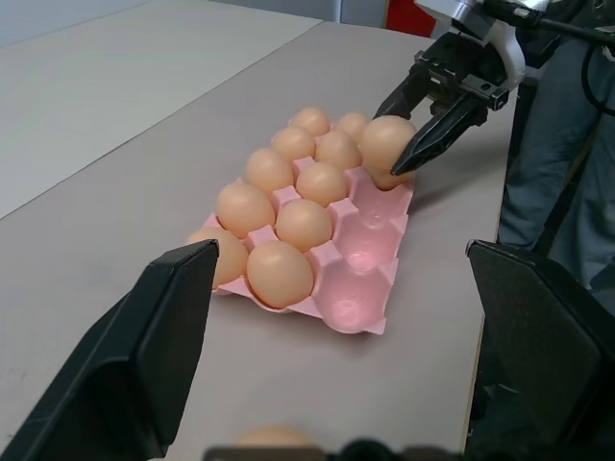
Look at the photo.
Width-wise, the egg @ <281, 276> comes in at 37mm.
